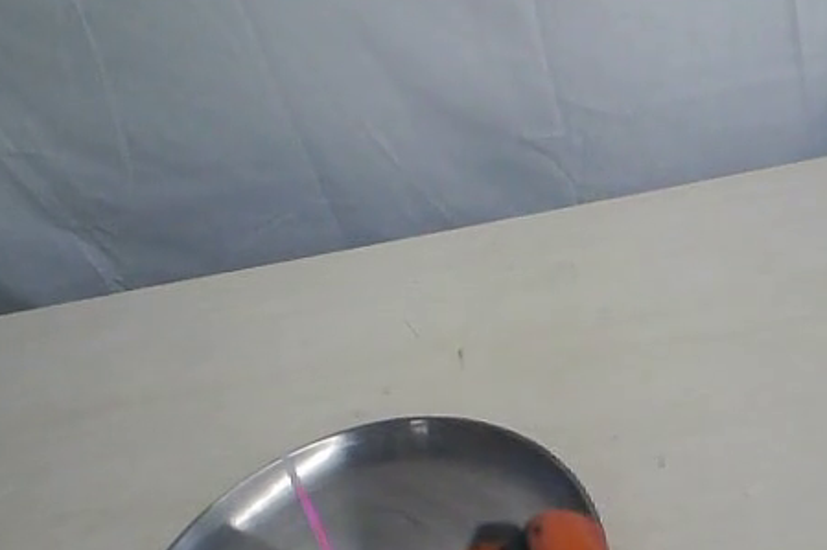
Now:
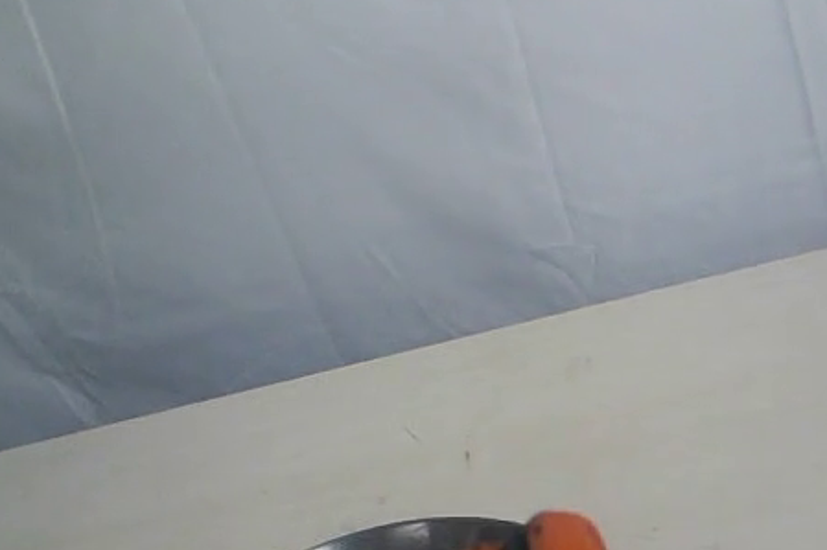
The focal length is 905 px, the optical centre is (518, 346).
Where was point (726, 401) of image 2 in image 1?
[688, 320]
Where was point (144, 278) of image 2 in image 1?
[154, 146]
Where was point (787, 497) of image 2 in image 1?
[727, 417]
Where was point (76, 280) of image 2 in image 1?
[89, 145]
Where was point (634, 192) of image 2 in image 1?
[625, 89]
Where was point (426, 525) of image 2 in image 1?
[425, 422]
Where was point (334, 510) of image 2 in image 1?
[345, 396]
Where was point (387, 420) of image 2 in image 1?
[389, 310]
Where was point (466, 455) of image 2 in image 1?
[460, 353]
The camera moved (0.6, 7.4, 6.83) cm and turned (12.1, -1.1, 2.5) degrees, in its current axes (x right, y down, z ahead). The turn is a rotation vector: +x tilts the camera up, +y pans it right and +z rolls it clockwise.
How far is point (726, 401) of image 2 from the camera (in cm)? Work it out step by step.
Match in image 1: (688, 320)
Lens distortion: small
Without the rotation = (688, 320) rotated by (-12.1, 1.1, -2.5) degrees = (712, 505)
Parallax in y = 505 - 401 = 104 px
Pixels from centre = 505 - 346 = 159 px
Depth = (focal length * move down - pixels from centre * move ahead) / parallax = (905 * 7.4 - 159 * 6.83) / 104 = (6697 - 1085.97) / 104 = 5611.03 / 104 = 54.0 cm
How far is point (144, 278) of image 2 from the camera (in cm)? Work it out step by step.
Match in image 1: (154, 146)
Lens distortion: small
Without the rotation = (154, 146) rotated by (-12.1, 1.1, -2.5) degrees = (178, 356)
Parallax in y = 356 - 278 = 78 px
Pixels from centre = 356 - 346 = 10 px
Depth = (focal length * move down - pixels from centre * move ahead) / parallax = (905 * 7.4 - 10 * 6.83) / 78 = (6697 - 68.3) / 78 = 6628.7 / 78 = 85.0 cm
